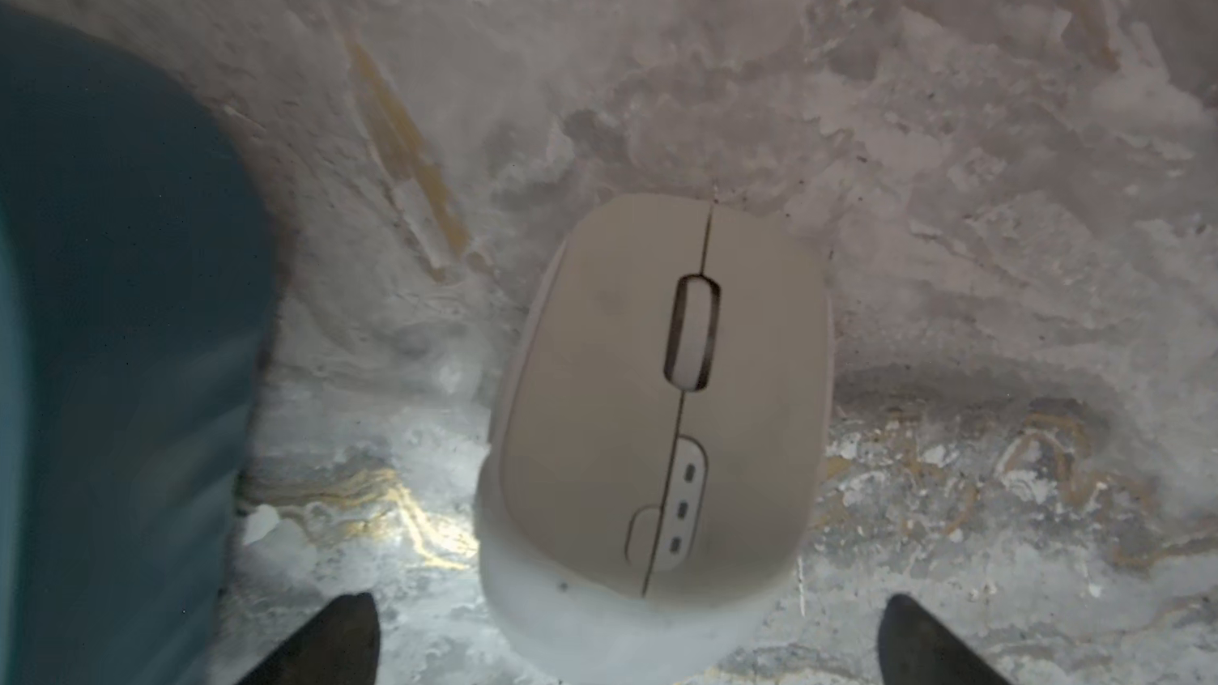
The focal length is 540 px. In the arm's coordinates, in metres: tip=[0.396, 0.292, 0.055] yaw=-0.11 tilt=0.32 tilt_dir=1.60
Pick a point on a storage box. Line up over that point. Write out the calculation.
Storage box: at (92, 339)
Where the gripper would land: (640, 508)
Error right in the picture ≈ -0.073 m
Error up in the picture ≈ 0.049 m
Picture right, in the arm's axes = (cos(yaw), sin(yaw)) = (cos(-0.11), sin(-0.11)) = (0.994, -0.110)
Picture up, in the arm's axes = (-sin(yaw), cos(yaw)) = (0.110, 0.994)
Move = error right * picture right + error up * picture up = -0.073 * (0.994, -0.110) + 0.049 * (0.110, 0.994) = (-0.067, 0.057) m
New position = tip + move = (0.396, 0.292) + (-0.067, 0.057) = (0.329, 0.349) m
Distance to move = sqrt((-0.067)^2 + 0.057^2) = 0.088 m
Lined up already (within 0.02 m)? 0.088 >= 0.02, so no
